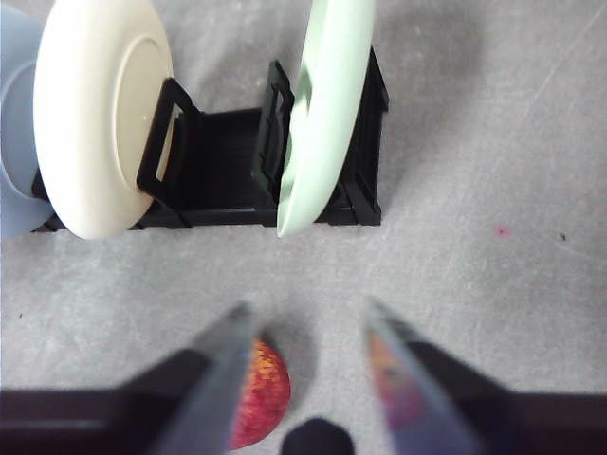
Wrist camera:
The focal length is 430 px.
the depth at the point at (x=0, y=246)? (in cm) Estimated at 47.6 cm.
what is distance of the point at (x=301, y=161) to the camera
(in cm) 20.5 cm or so.
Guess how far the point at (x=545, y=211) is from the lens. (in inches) Maybe 11.5 in.
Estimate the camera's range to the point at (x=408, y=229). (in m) Its depth is about 0.323 m.
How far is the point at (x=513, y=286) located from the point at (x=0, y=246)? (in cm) About 51.6 cm.
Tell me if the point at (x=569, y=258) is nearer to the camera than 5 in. no
